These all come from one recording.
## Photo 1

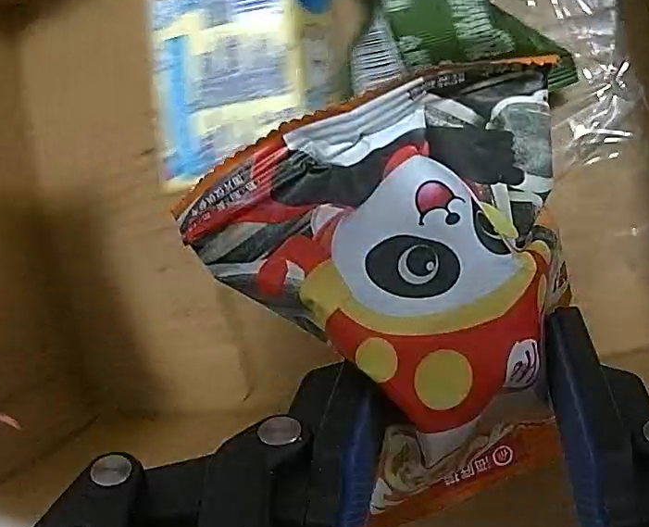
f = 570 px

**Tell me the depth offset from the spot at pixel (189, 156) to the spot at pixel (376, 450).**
About -10.8 centimeters

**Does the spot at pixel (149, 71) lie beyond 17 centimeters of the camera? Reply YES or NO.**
YES

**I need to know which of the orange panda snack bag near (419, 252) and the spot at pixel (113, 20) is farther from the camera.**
The spot at pixel (113, 20)

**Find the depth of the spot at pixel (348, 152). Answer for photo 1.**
About 10.4 centimeters

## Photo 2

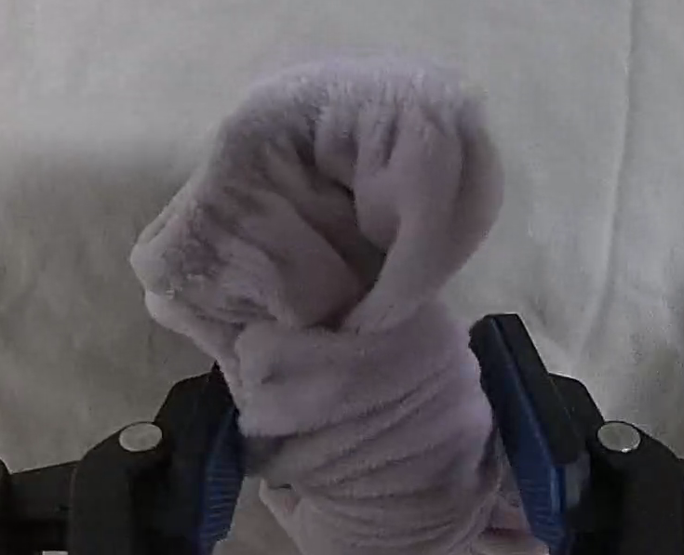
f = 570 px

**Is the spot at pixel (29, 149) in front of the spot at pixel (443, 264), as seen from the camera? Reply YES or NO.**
NO

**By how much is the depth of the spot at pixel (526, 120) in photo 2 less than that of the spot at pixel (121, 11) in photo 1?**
15.0 centimeters

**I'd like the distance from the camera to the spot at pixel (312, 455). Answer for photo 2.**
About 8.9 centimeters

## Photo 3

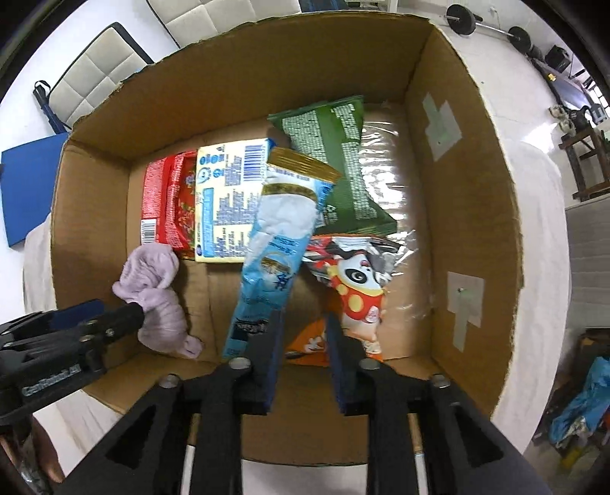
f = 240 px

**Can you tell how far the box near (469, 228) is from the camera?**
About 11.4 centimeters

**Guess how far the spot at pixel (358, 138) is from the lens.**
About 13.2 centimeters

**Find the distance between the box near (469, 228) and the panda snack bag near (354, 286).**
About 8.0 centimeters

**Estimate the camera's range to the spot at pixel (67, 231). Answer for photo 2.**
About 11.6 centimeters

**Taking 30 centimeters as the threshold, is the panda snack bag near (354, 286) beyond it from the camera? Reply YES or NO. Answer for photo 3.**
NO

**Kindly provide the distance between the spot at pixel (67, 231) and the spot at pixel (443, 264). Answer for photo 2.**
About 8.3 centimeters

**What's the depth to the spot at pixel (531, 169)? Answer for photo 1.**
About 10.8 centimeters

